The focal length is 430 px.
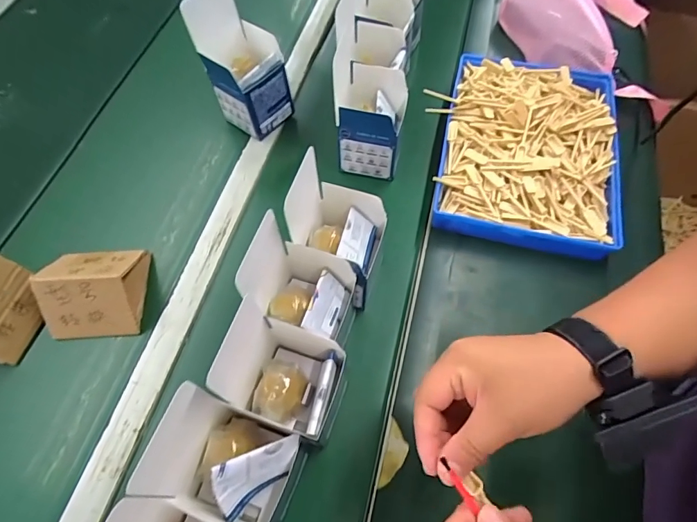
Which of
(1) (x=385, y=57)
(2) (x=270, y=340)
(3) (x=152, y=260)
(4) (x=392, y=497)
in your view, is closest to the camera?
(2) (x=270, y=340)

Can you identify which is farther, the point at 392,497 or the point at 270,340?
the point at 392,497

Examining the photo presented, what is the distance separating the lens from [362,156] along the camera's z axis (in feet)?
1.947

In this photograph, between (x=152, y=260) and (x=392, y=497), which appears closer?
(x=392, y=497)

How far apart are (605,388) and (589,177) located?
363 millimetres

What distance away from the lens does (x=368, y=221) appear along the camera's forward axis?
504mm

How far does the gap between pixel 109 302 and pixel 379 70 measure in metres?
0.438

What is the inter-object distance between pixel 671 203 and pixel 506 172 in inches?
33.73

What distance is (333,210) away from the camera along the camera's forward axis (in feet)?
1.667

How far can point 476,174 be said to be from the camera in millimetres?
576

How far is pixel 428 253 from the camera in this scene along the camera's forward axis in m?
0.566

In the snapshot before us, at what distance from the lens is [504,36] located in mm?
768

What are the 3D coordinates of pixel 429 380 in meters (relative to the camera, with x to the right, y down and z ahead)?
(0.058, 0.085, 0.306)

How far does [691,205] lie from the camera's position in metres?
1.124

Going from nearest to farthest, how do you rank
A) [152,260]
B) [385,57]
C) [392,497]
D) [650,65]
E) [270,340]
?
[270,340]
[392,497]
[152,260]
[385,57]
[650,65]

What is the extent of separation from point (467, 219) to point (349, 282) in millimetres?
183

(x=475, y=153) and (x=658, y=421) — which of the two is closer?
(x=658, y=421)

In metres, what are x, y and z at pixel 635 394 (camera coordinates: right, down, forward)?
(0.187, 0.087, 0.280)

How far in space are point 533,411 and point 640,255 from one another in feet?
1.968

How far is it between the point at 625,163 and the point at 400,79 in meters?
0.427

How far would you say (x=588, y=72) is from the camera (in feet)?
2.179

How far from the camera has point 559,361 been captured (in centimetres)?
29.0

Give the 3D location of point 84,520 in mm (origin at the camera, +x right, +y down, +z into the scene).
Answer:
(-264, 259, 428)
